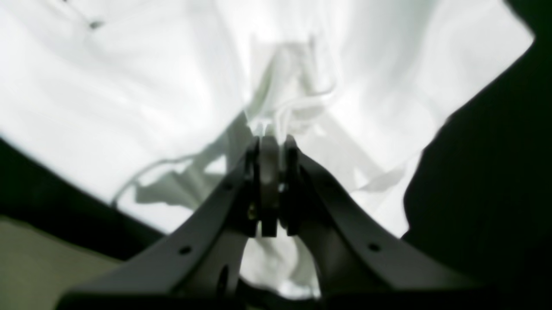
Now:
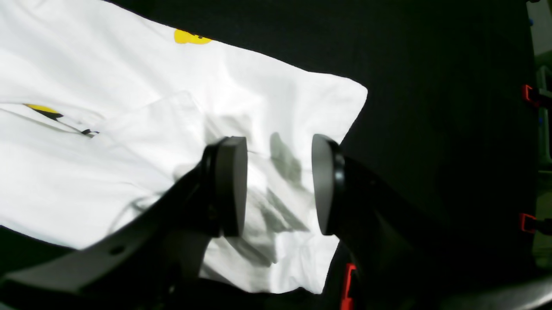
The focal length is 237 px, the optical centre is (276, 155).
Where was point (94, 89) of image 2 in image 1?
out of view
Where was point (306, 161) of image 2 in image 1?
[371, 163]
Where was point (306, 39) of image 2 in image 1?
out of view
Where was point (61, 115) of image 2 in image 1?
out of view
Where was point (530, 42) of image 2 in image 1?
out of view
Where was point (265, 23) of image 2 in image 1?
out of view
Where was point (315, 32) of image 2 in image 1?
out of view
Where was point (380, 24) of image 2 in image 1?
out of view
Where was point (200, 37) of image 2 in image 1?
out of view
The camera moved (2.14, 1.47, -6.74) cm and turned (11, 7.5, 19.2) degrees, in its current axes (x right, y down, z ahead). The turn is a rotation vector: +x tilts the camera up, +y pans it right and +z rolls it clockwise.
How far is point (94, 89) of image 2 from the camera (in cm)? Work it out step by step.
Same point in image 1: out of view, so can't triangulate
Estimated depth ≈ 19.6 cm
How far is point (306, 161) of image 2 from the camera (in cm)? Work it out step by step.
Same point in image 1: (371, 163)
Lens distortion: small
Without the rotation = (371, 163) rotated by (-11, -7.5, -19.2) degrees = (343, 181)
Shift in x = 343 − 306 = 37 px
Pixels from centre = 343 − 276 = 67 px
Depth = (focal length × move right − pixels from centre × move ahead) / shift = (237 × 2.14 − 67 × (-6.74)) / 37 = (507.18 − (-451.58)) / 37 = 958.76 / 37 = 25.9 cm
